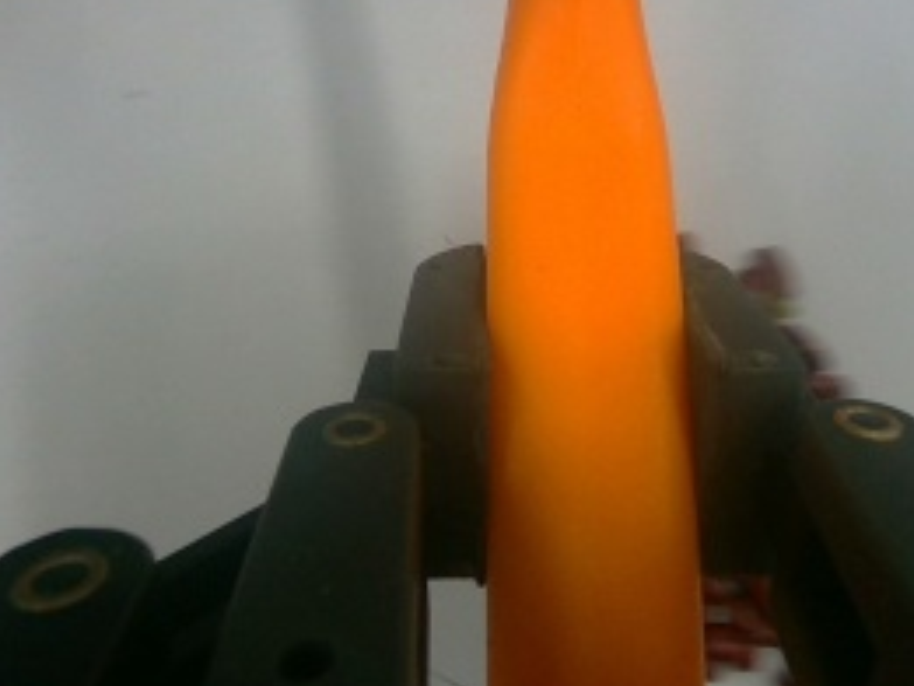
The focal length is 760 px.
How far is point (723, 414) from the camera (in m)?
0.076
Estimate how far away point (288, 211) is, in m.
0.192
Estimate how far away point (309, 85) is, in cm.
20.1
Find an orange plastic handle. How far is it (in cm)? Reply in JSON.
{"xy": [597, 596], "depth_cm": 7.4}
